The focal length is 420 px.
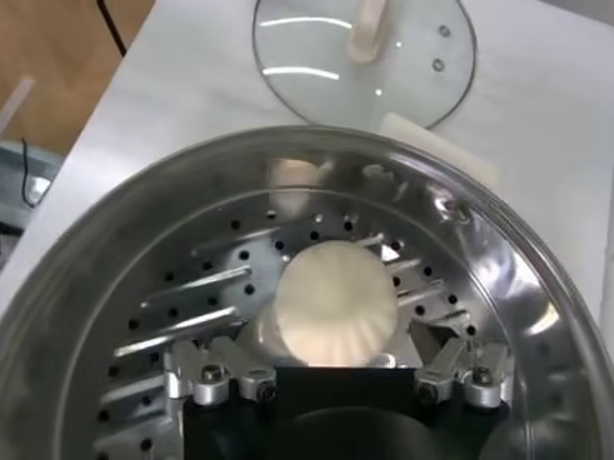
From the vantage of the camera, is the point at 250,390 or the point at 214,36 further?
the point at 214,36

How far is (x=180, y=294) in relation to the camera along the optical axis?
262 mm

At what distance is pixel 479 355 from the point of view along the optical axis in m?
0.166

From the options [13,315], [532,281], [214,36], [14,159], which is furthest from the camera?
[14,159]

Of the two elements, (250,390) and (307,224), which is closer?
(250,390)

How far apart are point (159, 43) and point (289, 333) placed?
1.346ft

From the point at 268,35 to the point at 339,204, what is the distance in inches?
12.29

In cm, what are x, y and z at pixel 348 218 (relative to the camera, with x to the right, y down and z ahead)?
(2.8, -0.8, 28.4)

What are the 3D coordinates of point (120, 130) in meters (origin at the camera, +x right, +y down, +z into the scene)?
(-0.203, -0.108, 0.454)

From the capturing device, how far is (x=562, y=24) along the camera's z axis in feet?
1.773

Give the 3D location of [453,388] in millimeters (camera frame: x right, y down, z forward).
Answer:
(54, 58, 151)

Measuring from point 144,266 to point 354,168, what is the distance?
14.5 centimetres

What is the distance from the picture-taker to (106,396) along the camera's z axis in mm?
241

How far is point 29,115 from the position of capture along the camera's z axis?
1.329 m

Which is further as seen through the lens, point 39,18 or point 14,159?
point 39,18

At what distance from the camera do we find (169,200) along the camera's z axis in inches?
9.35

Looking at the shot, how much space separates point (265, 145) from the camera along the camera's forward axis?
220 millimetres

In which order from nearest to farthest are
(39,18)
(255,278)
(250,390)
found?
(250,390), (255,278), (39,18)

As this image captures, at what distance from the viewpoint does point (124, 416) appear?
23.9 centimetres

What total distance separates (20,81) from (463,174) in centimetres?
159.9

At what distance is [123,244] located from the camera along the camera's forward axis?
23.6cm

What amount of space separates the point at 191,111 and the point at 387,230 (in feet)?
0.957

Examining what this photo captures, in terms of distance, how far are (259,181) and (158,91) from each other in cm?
27.0
